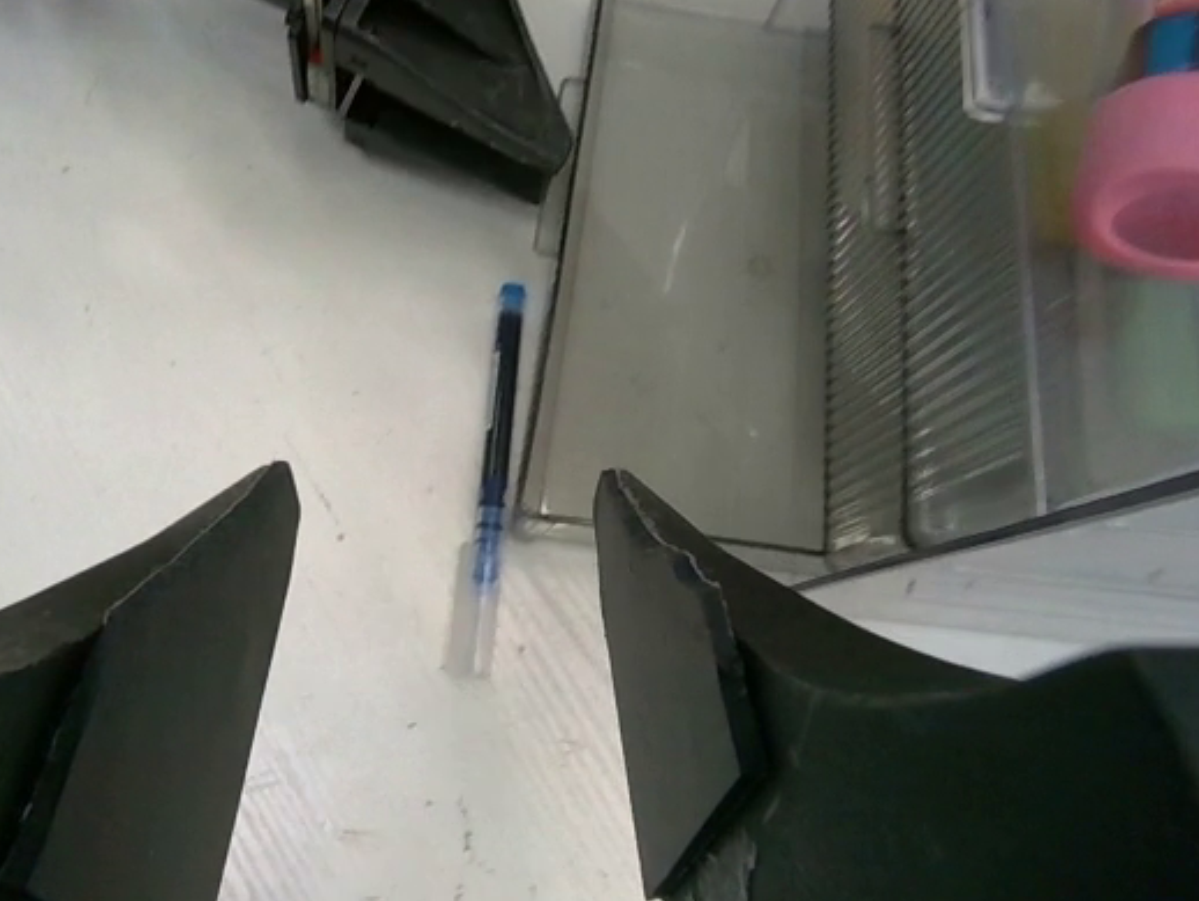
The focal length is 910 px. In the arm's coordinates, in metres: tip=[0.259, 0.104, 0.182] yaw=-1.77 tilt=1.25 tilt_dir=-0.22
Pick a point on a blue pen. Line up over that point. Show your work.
Blue pen: at (498, 436)
Where the gripper would land: (428, 614)
Error right in the picture ~ 0.022 m
Error up in the picture ~ 0.063 m
Picture right, in the arm's axes = (cos(yaw), sin(yaw)) = (cos(-1.77), sin(-1.77)) = (-0.198, -0.980)
Picture up, in the arm's axes = (-sin(yaw), cos(yaw)) = (0.980, -0.198)
Move = error right * picture right + error up * picture up = 0.022 * (-0.198, -0.980) + 0.063 * (0.980, -0.198) = (0.057, -0.034) m
Target = tip + move = (0.259, 0.104) + (0.057, -0.034) = (0.316, 0.070) m
Length of the move = sqrt(0.057**2 + (-0.034)**2) = 0.066 m
Lined up before moving (within 0.02 m)? 0.066 >= 0.02, so no
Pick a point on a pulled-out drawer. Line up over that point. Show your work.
Pulled-out drawer: at (714, 286)
Where the gripper would land: (428, 614)
Error right in the picture ~ 0.105 m
Error up in the picture ~ 0.125 m
Picture right, in the arm's axes = (cos(yaw), sin(yaw)) = (cos(-1.77), sin(-1.77)) = (-0.198, -0.980)
Picture up, in the arm's axes = (-sin(yaw), cos(yaw)) = (0.980, -0.198)
Move = error right * picture right + error up * picture up = 0.105 * (-0.198, -0.980) + 0.125 * (0.980, -0.198) = (0.102, -0.128) m
Target = tip + move = (0.259, 0.104) + (0.102, -0.128) = (0.361, -0.024) m
Length of the move = sqrt(0.102**2 + (-0.128)**2) = 0.164 m
Lined up before moving (within 0.02 m)? 0.164 >= 0.02, so no
